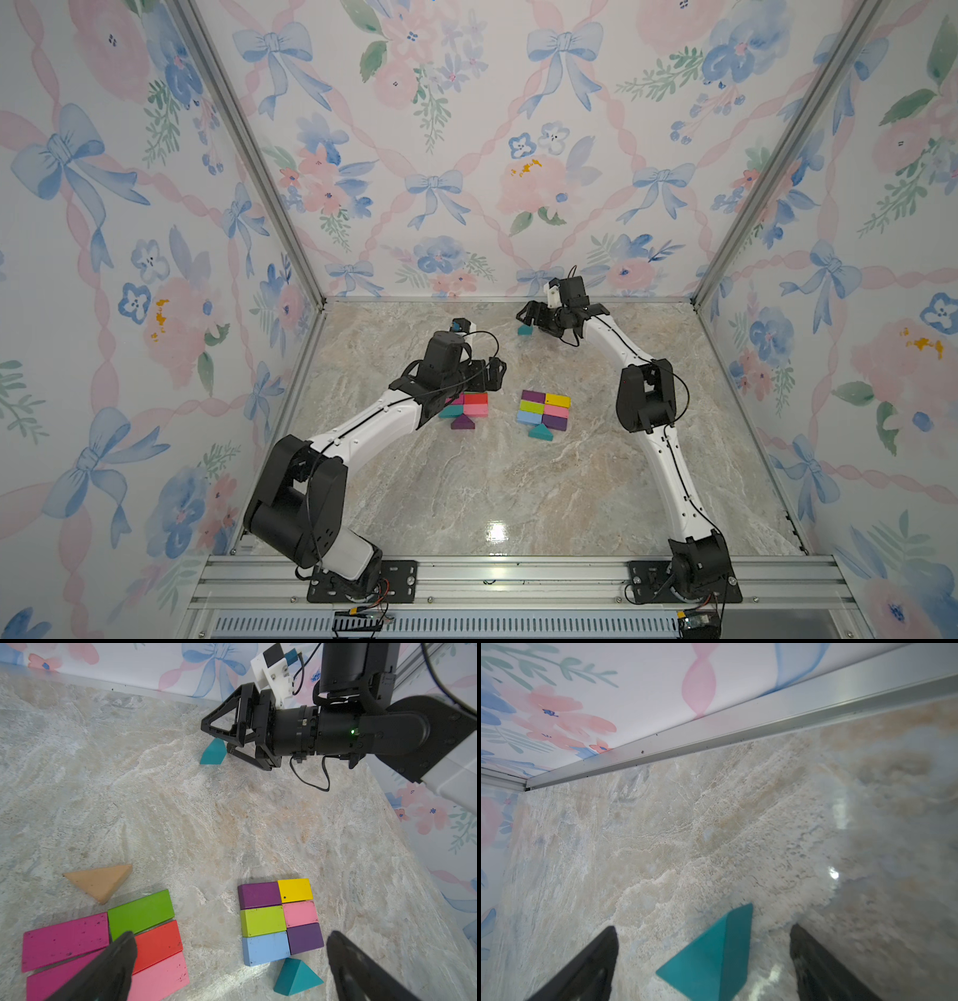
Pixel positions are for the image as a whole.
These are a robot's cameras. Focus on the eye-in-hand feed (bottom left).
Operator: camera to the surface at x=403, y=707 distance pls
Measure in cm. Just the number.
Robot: 19.1
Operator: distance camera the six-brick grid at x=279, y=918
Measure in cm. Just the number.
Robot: 27.0
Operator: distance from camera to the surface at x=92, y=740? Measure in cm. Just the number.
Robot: 26.7
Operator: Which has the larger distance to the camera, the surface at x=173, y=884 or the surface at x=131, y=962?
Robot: surface at x=173, y=884
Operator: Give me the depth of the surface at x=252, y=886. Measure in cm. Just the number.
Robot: 27.1
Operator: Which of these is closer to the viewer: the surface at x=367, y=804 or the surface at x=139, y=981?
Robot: surface at x=139, y=981
